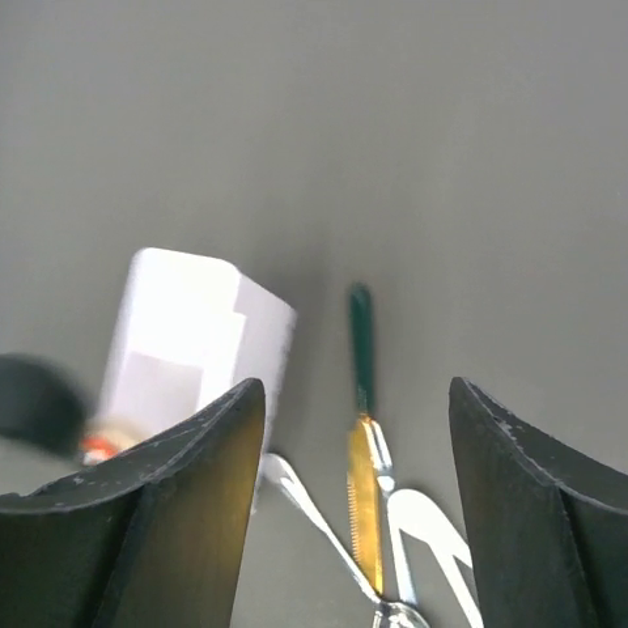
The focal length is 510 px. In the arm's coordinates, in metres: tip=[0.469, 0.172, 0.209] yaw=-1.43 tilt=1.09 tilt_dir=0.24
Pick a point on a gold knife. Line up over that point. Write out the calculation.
Gold knife: at (364, 513)
Going straight down, the gripper lands at: (413, 409)
Gap right in the picture ≈ -0.031 m
Gap up in the picture ≈ -0.064 m
Picture right, in the arm's axes = (cos(yaw), sin(yaw)) = (cos(-1.43), sin(-1.43)) = (0.140, -0.990)
Picture up, in the arm's axes = (-sin(yaw), cos(yaw)) = (0.990, 0.140)
Move = gap right × picture right + gap up × picture up = -0.031 × (0.140, -0.990) + (-0.064) × (0.990, 0.140) = (-0.068, 0.022) m
New position = tip + move = (0.469, 0.172) + (-0.068, 0.022) = (0.401, 0.194) m
Length of the move = √((-0.068)² + 0.022²) = 0.071 m
Lined up before the move (within 0.02 m)? 0.071 ≥ 0.02, so no
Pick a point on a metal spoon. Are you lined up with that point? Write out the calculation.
Metal spoon: at (274, 474)
Going straight down, the gripper lands at: (413, 409)
Gap right in the picture ≈ -0.091 m
Gap up in the picture ≈ -0.043 m
Picture right, in the arm's axes = (cos(yaw), sin(yaw)) = (cos(-1.43), sin(-1.43)) = (0.140, -0.990)
Picture up, in the arm's axes = (-sin(yaw), cos(yaw)) = (0.990, 0.140)
Move = gap right × picture right + gap up × picture up = -0.091 × (0.140, -0.990) + (-0.043) × (0.990, 0.140) = (-0.055, 0.084) m
New position = tip + move = (0.469, 0.172) + (-0.055, 0.084) = (0.414, 0.256) m
Length of the move = √((-0.055)² + 0.084²) = 0.100 m
Lined up (within 0.02 m)? 0.100 ≥ 0.02, so no
